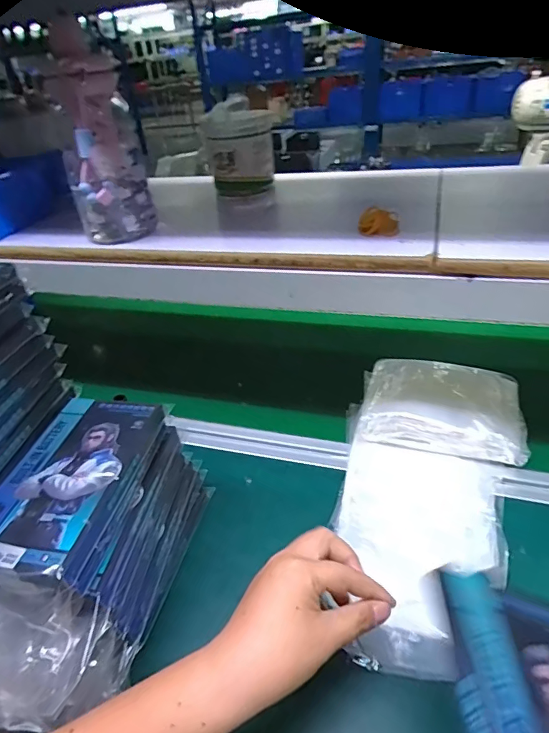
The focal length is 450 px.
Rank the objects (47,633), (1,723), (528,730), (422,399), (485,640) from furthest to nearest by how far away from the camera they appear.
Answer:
(422,399), (1,723), (47,633), (485,640), (528,730)

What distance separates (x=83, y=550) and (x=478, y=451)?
15.07 inches

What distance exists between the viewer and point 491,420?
0.483 meters

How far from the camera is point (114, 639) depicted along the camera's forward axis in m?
0.321

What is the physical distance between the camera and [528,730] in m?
0.207

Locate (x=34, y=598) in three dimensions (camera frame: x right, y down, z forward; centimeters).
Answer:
(-15.8, 15.2, 29.6)

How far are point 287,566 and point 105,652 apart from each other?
150 millimetres

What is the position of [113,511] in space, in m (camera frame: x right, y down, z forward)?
(-0.119, 0.107, 0.332)

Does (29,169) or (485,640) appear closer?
(485,640)

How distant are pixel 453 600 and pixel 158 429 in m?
0.264

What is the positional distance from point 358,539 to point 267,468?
0.444 ft

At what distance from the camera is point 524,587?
1.250 ft

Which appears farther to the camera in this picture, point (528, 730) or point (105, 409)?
point (105, 409)

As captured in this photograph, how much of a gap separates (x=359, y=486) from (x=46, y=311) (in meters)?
0.339

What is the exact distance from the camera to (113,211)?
0.454m

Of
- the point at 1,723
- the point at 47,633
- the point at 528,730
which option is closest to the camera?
the point at 528,730

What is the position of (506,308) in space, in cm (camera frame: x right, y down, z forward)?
(40.2, -10.0, 78.3)

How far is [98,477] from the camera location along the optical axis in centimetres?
34.5

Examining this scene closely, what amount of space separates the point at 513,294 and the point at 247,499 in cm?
59.2

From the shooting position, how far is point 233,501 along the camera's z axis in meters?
0.481

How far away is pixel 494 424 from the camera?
477 millimetres

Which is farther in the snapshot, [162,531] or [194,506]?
[194,506]

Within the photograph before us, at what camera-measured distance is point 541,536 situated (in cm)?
41.4
